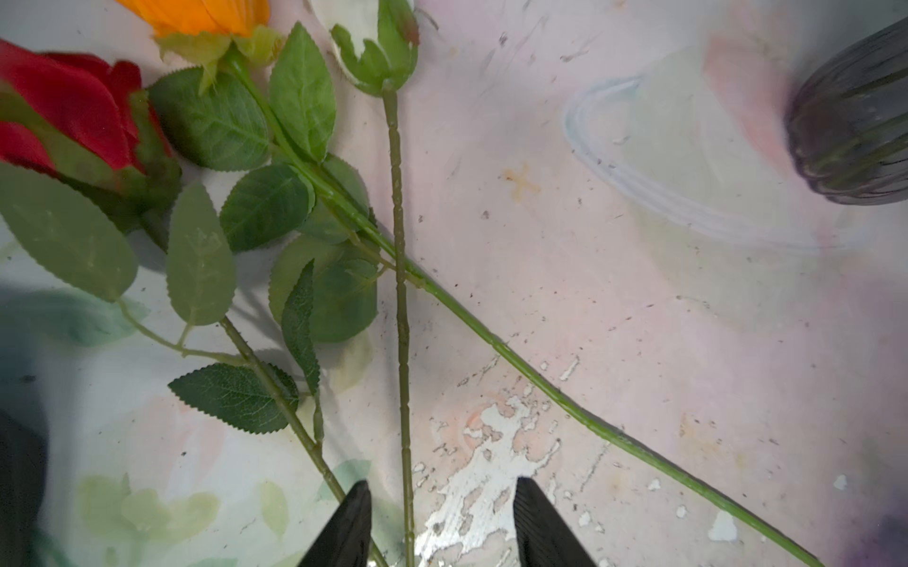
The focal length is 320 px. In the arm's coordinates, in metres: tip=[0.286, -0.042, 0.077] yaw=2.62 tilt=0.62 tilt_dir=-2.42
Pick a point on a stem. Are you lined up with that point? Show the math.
Stem: pixel (389, 95)
Going straight down, the gripper lands at: (413, 424)
Offset right in the image ≈ -0.015 m
Offset up in the image ≈ 0.163 m
Image right, in the arm's axes = (cos(yaw), sin(yaw)) = (cos(2.62), sin(2.62)) = (-0.867, 0.498)
Image up, in the arm's axes = (-sin(yaw), cos(yaw)) = (-0.498, -0.867)
Move = offset right * image right + offset up * image up = -0.015 * (-0.867, 0.498) + 0.163 * (-0.498, -0.867) = (-0.068, -0.149) m
Goal = tip + move = (0.286, -0.042) + (-0.068, -0.149) = (0.218, -0.191) m
Length of the move = sqrt((-0.068)^2 + (-0.149)^2) = 0.164 m
Lined up (within 0.02 m)? 0.164 >= 0.02, so no
